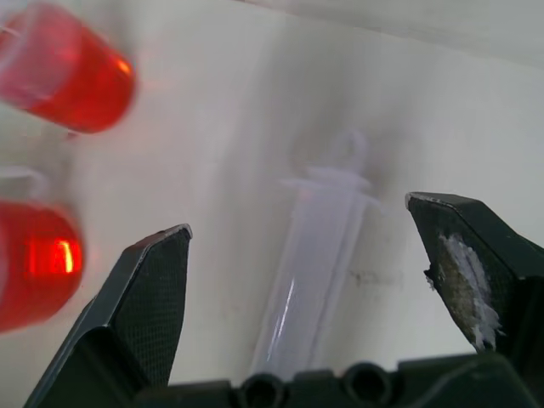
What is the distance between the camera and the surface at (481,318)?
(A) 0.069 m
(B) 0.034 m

A

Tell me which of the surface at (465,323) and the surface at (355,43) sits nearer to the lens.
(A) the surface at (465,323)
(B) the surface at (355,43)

A

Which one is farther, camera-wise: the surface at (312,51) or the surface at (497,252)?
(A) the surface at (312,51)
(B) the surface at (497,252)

A

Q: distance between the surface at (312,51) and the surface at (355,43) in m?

0.024 m

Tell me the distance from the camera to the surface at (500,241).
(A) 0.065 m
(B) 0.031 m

A

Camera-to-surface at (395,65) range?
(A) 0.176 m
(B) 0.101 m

A

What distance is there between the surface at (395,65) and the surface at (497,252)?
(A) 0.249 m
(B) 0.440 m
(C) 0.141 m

C

